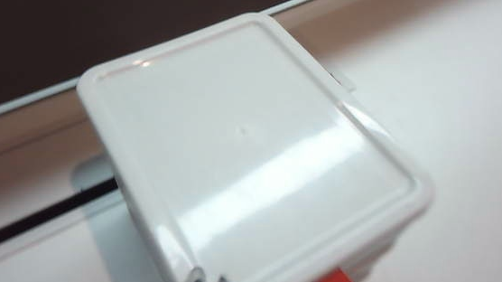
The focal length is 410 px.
What's the lid at (257, 178)'s width in centimeters? Tell me briefly.
Answer: 13.2cm wide.
Distance of the lid at (257, 178) from the lens in centimeters? Tell me briefly.
Answer: About 19.8cm from the camera.
